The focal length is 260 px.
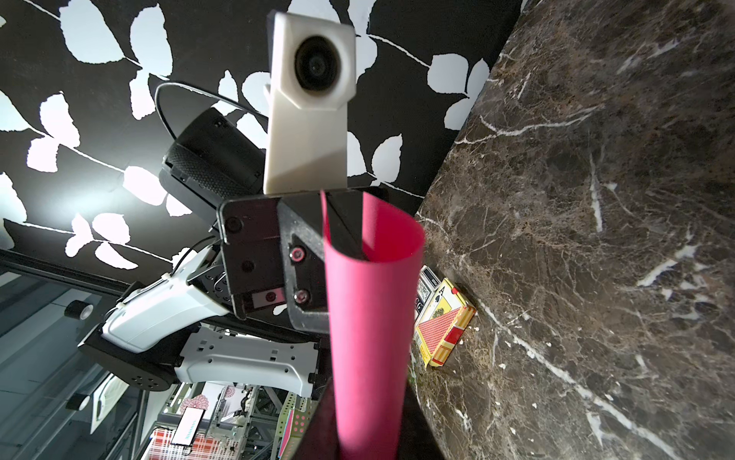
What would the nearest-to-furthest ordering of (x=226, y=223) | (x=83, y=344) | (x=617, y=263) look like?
1. (x=226, y=223)
2. (x=617, y=263)
3. (x=83, y=344)

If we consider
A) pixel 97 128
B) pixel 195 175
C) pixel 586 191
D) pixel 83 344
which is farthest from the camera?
pixel 97 128

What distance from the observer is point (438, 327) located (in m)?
0.37

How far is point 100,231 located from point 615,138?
95.9 centimetres

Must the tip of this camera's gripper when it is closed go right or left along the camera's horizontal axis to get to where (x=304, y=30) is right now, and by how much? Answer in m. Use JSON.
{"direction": "left", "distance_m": 0.024}

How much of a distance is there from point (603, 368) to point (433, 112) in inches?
20.33

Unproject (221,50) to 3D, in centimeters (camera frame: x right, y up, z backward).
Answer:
(-27.6, 33.6, -49.7)

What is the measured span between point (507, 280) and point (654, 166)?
15.9cm

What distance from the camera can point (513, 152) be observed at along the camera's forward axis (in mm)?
374

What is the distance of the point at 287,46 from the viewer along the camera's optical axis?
99 mm

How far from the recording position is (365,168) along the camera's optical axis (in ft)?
2.02

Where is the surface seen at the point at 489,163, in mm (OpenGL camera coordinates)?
(204, 111, -418)

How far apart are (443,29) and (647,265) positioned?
51.9 cm

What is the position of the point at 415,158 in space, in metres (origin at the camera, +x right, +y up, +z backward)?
(0.124, 0.174, -0.616)

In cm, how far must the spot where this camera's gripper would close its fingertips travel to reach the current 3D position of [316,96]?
10.8

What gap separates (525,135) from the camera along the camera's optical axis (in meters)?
0.36

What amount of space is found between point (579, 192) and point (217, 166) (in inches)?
13.35

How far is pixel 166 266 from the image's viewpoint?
0.68 metres

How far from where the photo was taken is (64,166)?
555 mm

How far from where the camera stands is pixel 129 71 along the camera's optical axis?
1.635 feet

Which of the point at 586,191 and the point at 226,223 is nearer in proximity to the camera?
the point at 226,223

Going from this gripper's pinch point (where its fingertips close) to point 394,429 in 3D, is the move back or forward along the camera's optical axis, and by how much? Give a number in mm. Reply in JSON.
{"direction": "back", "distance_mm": 32}

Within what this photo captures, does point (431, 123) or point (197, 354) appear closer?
point (197, 354)

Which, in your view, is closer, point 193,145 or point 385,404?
point 385,404

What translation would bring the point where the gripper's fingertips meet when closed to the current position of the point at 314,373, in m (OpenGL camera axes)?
(-0.076, -0.145, -0.299)

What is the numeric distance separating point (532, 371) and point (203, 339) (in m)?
0.43

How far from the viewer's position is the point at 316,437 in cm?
6.5
